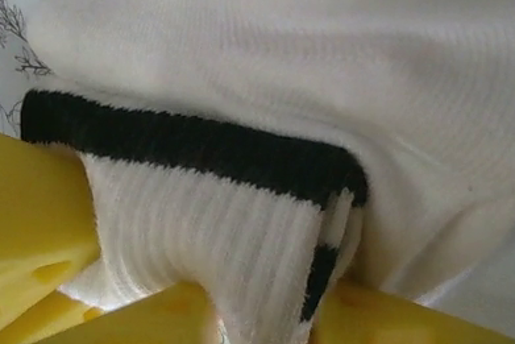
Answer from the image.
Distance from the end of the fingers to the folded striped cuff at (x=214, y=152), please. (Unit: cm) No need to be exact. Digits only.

3

